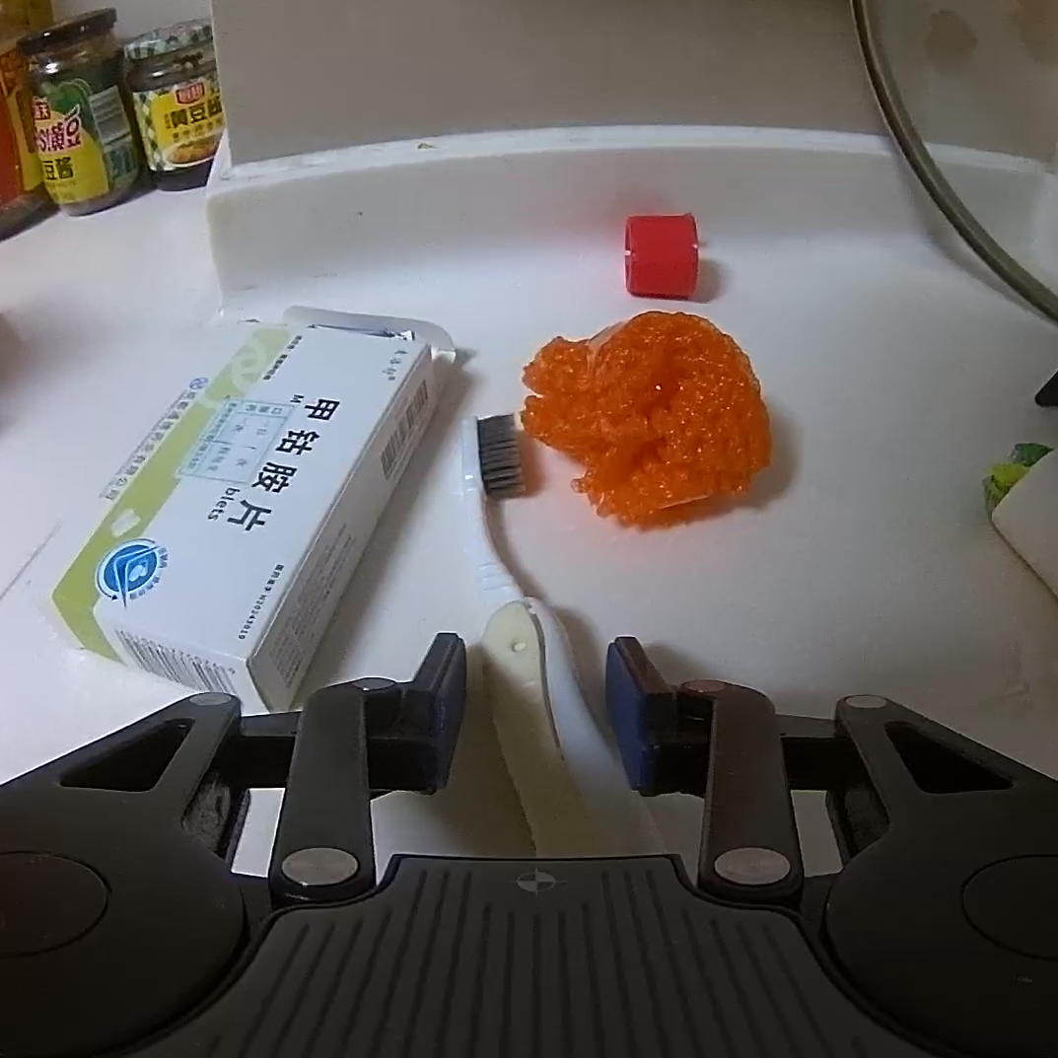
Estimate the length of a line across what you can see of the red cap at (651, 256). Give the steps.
True span: about 2.9 cm
Edges: (625, 256), (697, 256)
Span in pixels = 697 - 625 = 72 px
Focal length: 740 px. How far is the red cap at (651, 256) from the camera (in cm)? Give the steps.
Distance from the camera = focal length * true span / span in pixels = 740 * 2.9 / 72 = 29.8 cm
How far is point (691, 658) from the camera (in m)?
0.174
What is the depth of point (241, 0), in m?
0.212
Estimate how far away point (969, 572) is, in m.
0.192
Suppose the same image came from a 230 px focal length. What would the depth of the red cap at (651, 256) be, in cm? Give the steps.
Distance from the camera = focal length * true span / span in pixels = 230 * 2.9 / 72 = 9.3 cm
